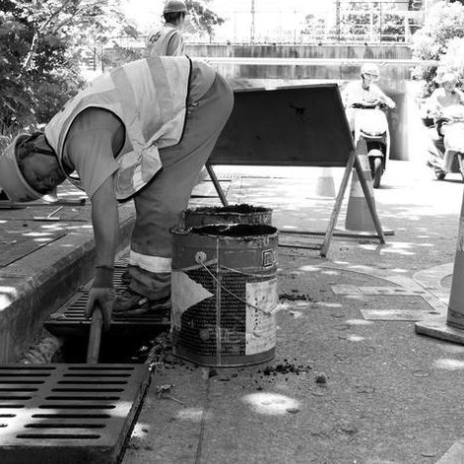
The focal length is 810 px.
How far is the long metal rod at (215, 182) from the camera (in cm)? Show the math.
Endpoints: (208, 164), (226, 205)
Physical size ~ 38.3 cm
Size in the image = sqrt((226 - 208)**2 + (205 - 164)**2) = 45 px
Distance from the camera = focal length * physical size / size in the image = 810 * 38.3 / 45 = 689.4 cm
